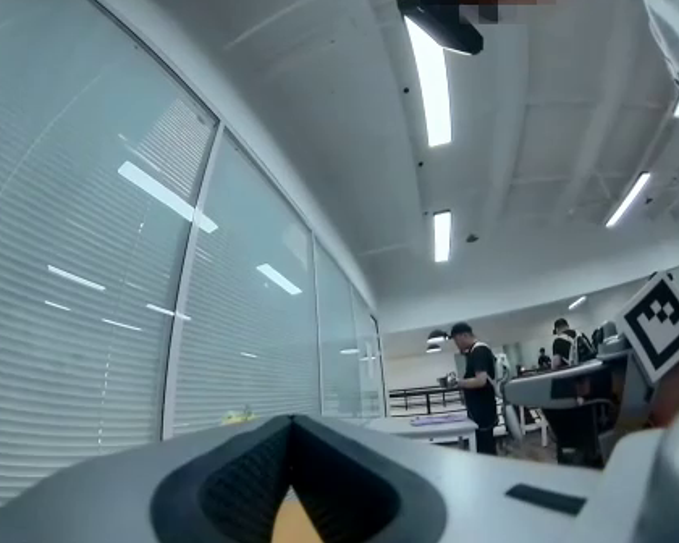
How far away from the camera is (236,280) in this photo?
887mm

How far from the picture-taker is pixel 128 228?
1.627ft

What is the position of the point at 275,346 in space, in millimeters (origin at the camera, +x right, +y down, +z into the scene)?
(-280, 337, 1025)

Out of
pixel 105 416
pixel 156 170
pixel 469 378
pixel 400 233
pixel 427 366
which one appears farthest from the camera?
pixel 427 366

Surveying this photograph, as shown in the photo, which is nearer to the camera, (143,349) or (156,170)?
(143,349)

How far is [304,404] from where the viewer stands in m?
1.133

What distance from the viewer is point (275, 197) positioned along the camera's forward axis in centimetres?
144.2

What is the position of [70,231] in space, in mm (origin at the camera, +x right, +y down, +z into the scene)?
(-583, -112, 341)

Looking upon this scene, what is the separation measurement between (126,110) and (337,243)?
2134 mm

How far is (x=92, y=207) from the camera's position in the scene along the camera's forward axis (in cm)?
40.6

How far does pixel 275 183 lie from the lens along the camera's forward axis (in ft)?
4.717

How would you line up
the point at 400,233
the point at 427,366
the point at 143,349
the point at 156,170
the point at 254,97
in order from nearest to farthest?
the point at 143,349, the point at 156,170, the point at 254,97, the point at 400,233, the point at 427,366

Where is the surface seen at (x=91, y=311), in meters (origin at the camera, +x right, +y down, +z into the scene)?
(-0.531, 0.073, 0.355)

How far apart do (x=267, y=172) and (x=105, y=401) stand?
135.9cm

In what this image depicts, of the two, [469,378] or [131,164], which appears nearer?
[131,164]

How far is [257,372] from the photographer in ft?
2.824

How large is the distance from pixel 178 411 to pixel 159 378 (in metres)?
0.108

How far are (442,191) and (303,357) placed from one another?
120.95 inches

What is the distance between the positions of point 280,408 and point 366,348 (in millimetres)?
1992

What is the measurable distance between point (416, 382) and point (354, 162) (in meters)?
4.475

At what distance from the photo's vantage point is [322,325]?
163.3 cm

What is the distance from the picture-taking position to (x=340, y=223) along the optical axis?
2948 millimetres

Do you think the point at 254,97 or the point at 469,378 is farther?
the point at 469,378
